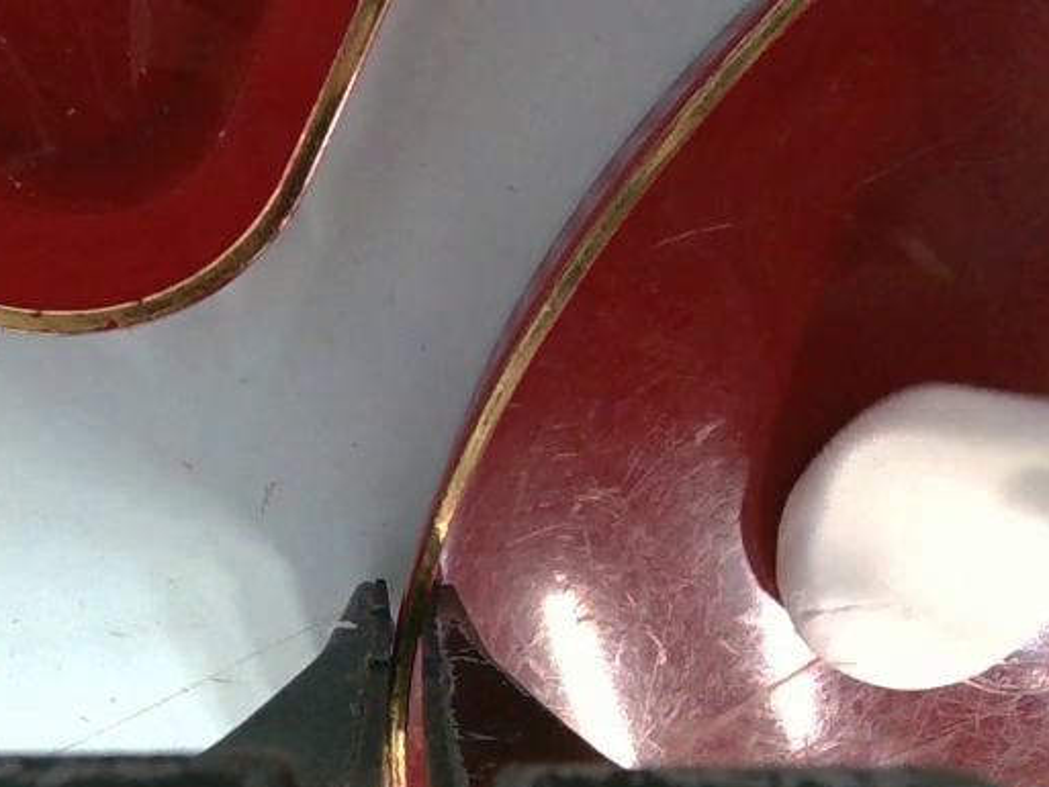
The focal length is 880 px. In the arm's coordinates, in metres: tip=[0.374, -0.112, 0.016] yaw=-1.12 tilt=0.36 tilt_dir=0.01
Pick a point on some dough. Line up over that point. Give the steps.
Dough: pixel (980, 532)
Where the gripper would land: (407, 585)
Error right in the image ~ 0.098 m
Error up in the image ~ 0.009 m
Image right, in the arm's axes = (cos(yaw), sin(yaw)) = (cos(-1.12), sin(-1.12)) = (0.436, -0.900)
Image up, in the arm's axes = (-sin(yaw), cos(yaw)) = (0.900, 0.436)
Move = error right * image right + error up * image up = 0.098 * (0.436, -0.900) + 0.009 * (0.900, 0.436) = (0.051, -0.084) m
Target = tip + move = (0.374, -0.112) + (0.051, -0.084) = (0.425, -0.196) m
Distance to move = sqrt(0.051**2 + (-0.084)**2) = 0.098 m
Lined up before moving (within 0.02 m)? 0.098 >= 0.02, so no
